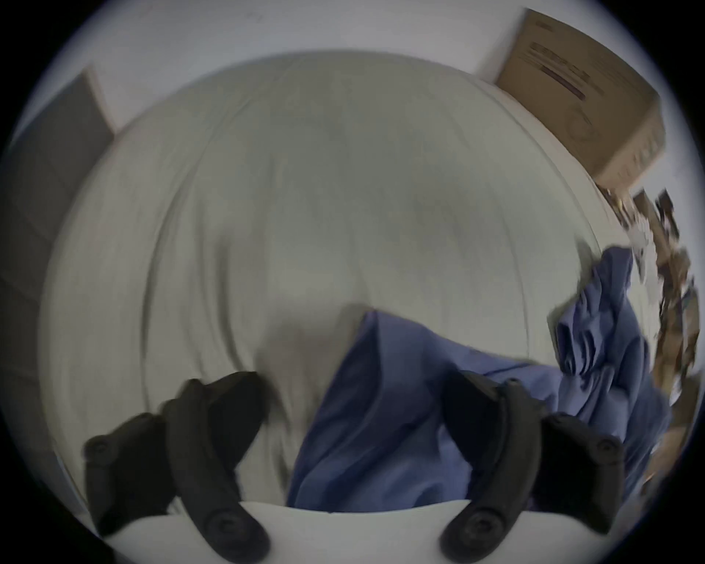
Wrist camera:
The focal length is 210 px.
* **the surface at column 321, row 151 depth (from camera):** 14.5 centimetres
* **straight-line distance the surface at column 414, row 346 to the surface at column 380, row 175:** 11.8 centimetres
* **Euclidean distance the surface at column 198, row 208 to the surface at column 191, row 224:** 1.4 centimetres
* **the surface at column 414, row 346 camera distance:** 10.0 centimetres
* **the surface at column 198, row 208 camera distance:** 12.2 centimetres
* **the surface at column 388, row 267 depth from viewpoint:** 11.5 centimetres
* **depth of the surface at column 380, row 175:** 13.9 centimetres
